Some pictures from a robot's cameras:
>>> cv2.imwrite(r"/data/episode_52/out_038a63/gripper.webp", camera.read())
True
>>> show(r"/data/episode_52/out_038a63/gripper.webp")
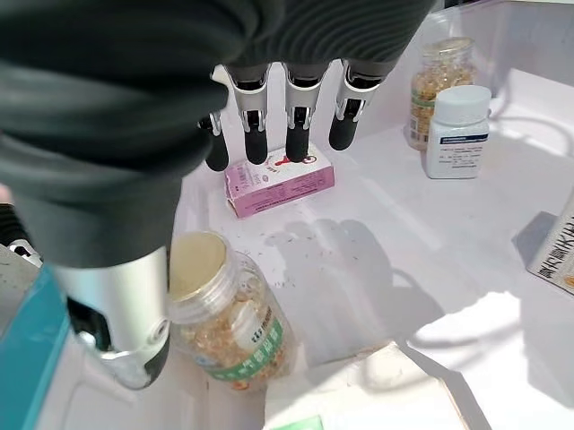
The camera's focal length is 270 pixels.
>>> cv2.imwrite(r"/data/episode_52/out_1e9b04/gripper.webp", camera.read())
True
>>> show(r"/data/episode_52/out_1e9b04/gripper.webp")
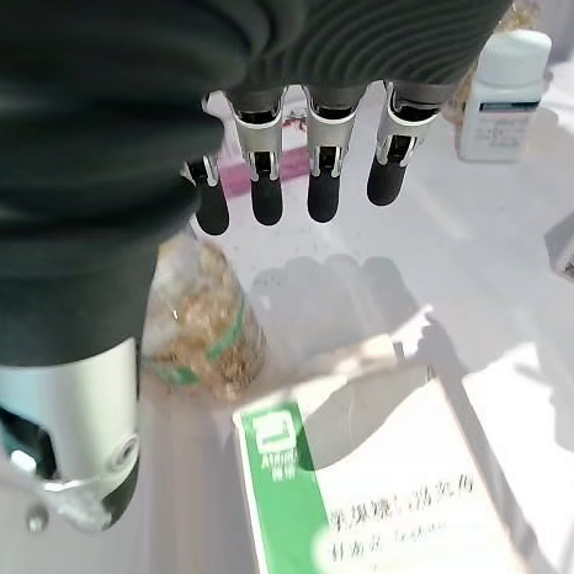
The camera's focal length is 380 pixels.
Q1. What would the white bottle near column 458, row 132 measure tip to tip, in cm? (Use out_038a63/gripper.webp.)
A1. About 7.7 cm

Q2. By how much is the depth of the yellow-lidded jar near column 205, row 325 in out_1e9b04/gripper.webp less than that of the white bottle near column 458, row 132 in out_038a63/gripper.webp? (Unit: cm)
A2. 6.7 cm

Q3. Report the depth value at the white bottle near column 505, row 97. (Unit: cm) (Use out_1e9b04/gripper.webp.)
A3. About 23.3 cm

